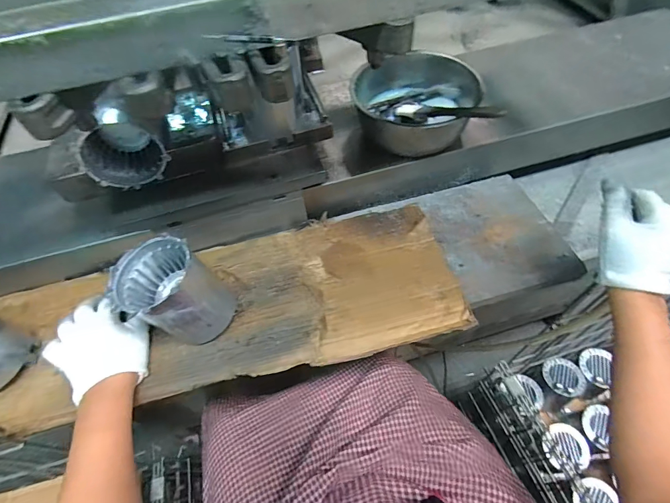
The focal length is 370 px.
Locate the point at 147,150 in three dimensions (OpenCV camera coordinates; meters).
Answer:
(-0.252, -0.136, 0.500)

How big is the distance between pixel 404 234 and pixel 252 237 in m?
0.231

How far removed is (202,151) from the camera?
1.671ft

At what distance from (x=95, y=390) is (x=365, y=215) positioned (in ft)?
1.329

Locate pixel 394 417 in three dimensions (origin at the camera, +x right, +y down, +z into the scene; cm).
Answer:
(8.7, 24.1, 53.8)

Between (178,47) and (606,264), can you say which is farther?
(606,264)

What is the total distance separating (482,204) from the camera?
57.8cm

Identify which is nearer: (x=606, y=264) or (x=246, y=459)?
(x=606, y=264)

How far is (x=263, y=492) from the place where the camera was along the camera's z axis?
502 millimetres

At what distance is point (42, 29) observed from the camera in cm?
25.3

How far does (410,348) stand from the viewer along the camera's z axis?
3.360ft

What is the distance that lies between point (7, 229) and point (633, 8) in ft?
4.240

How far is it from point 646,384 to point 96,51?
0.551m

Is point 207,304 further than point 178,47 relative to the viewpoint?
Yes

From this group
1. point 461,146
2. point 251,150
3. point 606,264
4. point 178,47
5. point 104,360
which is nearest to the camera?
point 178,47

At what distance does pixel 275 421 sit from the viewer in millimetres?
598

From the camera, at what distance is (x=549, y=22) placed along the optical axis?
3.302 ft

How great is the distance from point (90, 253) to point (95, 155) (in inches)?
6.78

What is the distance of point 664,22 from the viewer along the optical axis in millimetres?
746

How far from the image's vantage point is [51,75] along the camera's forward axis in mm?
274

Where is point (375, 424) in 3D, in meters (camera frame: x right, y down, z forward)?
(0.059, 0.251, 0.536)

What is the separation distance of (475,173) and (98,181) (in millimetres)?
558

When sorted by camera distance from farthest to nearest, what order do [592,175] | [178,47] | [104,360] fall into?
[592,175], [104,360], [178,47]
